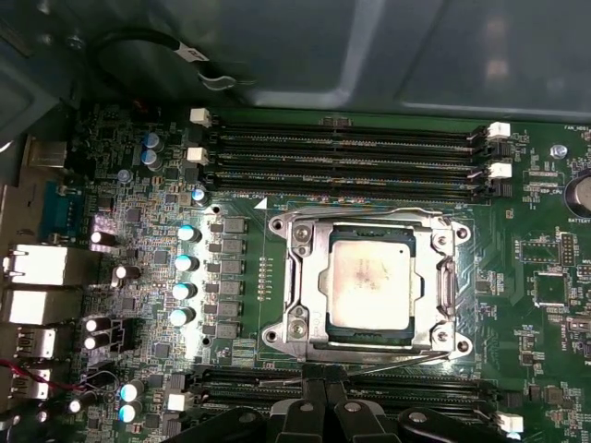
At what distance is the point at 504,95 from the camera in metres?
0.17

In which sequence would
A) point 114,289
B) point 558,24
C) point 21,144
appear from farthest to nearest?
point 114,289 > point 21,144 > point 558,24

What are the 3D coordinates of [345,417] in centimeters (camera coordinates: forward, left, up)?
(9.9, -1.4, -5.2)

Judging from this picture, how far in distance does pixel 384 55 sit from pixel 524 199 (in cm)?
10.8

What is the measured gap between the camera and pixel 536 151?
0.19 m

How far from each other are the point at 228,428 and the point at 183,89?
0.517ft

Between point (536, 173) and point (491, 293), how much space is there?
69 mm

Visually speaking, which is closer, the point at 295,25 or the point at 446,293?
the point at 295,25

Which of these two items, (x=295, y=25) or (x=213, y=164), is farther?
(x=213, y=164)

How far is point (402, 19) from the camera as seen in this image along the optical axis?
128 mm

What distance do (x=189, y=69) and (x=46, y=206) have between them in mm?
97

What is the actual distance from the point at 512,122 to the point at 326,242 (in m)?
0.12

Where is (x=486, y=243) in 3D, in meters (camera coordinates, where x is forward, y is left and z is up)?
(0.186, -0.098, -0.008)

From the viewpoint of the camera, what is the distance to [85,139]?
195mm

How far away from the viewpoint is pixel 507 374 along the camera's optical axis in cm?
17.7

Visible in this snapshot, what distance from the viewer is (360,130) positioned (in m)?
0.19

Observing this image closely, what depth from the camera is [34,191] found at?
170 millimetres

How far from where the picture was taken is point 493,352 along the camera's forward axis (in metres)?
0.18

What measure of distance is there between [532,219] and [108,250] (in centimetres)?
21.9

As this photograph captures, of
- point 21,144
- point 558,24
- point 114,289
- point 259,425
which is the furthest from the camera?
point 114,289

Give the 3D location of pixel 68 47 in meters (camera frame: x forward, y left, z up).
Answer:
(0.147, 0.092, 0.073)

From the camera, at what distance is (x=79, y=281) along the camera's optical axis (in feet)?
0.56
